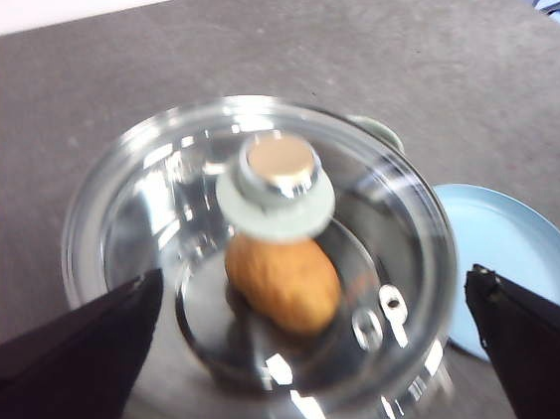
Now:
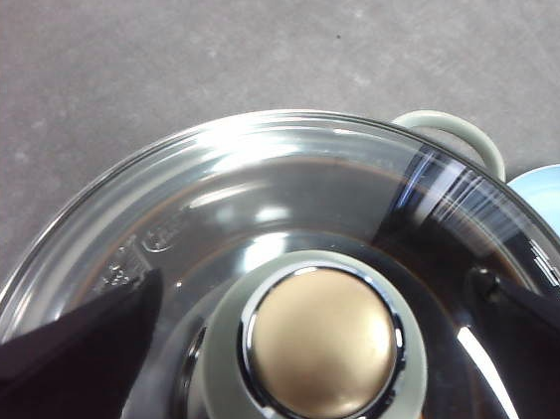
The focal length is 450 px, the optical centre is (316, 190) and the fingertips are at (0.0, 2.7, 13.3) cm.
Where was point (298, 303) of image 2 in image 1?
[271, 147]
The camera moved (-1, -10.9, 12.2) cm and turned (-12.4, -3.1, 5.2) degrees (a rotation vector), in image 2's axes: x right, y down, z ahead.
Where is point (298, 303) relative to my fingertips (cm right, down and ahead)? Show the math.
In image 1: (271, 147)
Lens distortion: small
With the camera's turn undone = (271, 147) rotated by (12.4, 3.1, -5.2) degrees = (286, 49)
Disparity in y = 49 - 303 = -254 px
Pixels from centre = 49 - 190 = -141 px
Depth = (focal length * move down - pixels from centre * move ahead) / disparity = (450 * (-10.9) - (-141) * 12.2) / (-254) = (-4905 - (-1720.2)) / (-254) = -3184.8 / (-254) = 12.5 cm
Right of the camera = (x - centre x) * depth / focal length = (298 - 316) * 12.5 / 450 = -0.5 cm
Down from the camera = (y - centre y) * depth / focal length = (303 - 190) * 12.5 / 450 = 3.1 cm
From the fingertips = (right, down, depth) - fingertips = (-0.5, 3.1, 12.5) - (0.0, 2.7, 13.3) = (-0.5, 0.4, -0.8) cm
Between the fingers? yes
